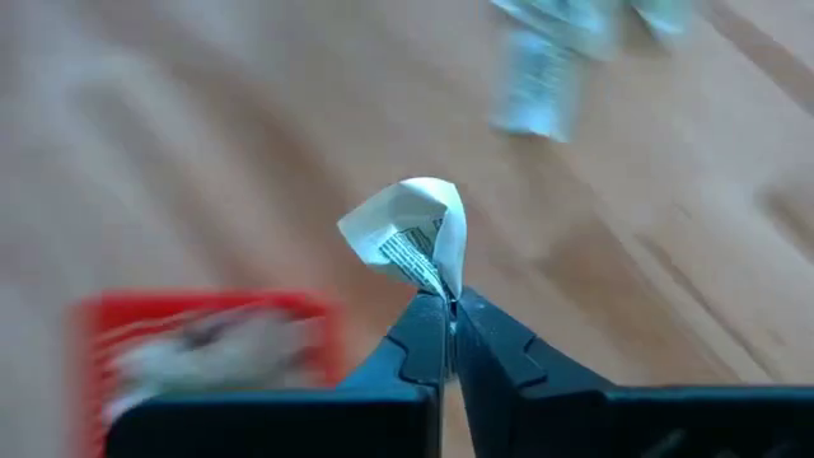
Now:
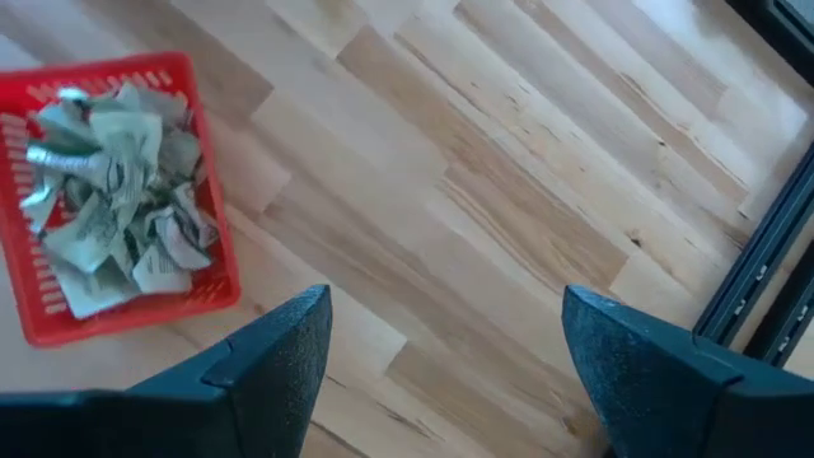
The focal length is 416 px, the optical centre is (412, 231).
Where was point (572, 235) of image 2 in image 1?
out of view
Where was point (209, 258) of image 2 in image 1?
out of view
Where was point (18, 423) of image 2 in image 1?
on the gripper
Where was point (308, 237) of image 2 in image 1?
out of view
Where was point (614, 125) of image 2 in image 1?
out of view
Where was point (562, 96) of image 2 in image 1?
out of view
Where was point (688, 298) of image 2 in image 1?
out of view
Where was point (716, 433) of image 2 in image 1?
on the gripper
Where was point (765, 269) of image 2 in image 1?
out of view
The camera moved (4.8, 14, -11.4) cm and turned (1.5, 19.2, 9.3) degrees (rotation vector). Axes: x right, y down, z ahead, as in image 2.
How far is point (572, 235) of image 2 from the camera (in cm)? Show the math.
In image 1: out of view, so can't triangulate
Depth ≈ 34.6 cm
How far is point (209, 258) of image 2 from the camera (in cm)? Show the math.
In image 1: out of view, so can't triangulate
Depth ≈ 27.1 cm
